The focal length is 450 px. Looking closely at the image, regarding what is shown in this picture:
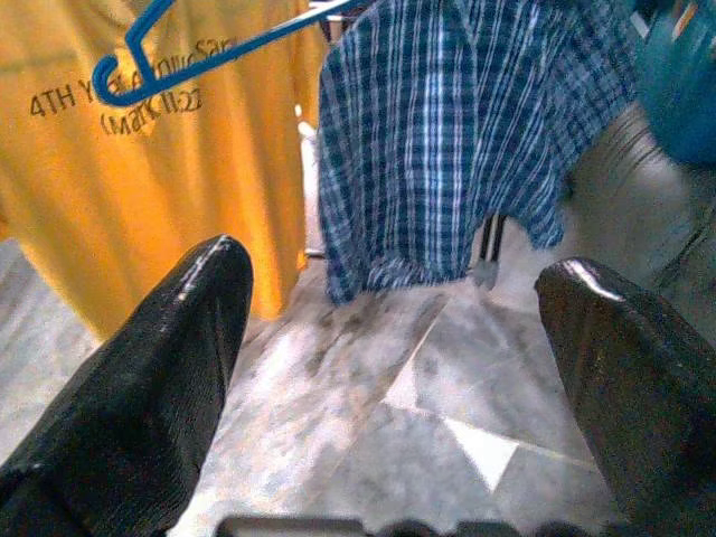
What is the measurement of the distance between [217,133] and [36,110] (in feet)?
0.600

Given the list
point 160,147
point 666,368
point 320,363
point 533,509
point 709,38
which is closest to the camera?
point 666,368

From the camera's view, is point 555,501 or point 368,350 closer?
point 555,501

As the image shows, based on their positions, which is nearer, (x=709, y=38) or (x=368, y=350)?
(x=709, y=38)

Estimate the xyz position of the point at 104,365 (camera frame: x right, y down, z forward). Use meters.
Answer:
(-0.035, 0.013, 0.061)

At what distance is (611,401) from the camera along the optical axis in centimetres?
7.6

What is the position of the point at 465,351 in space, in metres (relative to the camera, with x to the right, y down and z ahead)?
(0.232, 0.181, 0.967)

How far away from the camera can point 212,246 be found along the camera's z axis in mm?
90

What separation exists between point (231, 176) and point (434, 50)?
0.331m

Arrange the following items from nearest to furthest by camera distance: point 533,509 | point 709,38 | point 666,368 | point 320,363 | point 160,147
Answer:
point 666,368 < point 160,147 < point 709,38 < point 533,509 < point 320,363

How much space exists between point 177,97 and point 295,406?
0.621 meters

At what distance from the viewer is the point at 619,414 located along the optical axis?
7.5 cm

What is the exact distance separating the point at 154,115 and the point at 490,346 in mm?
781

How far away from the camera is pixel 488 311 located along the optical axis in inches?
40.78

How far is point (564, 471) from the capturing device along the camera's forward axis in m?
0.810

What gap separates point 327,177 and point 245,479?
634mm

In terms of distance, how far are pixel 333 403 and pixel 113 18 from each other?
72.5 centimetres

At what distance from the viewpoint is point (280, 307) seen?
830 mm

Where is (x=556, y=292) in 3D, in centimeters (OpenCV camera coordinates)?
(4.2, 0.5, 9.6)

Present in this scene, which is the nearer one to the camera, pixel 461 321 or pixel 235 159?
pixel 235 159

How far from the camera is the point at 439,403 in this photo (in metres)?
0.896

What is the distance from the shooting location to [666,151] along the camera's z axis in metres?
0.741

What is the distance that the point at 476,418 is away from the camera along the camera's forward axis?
87.4 centimetres
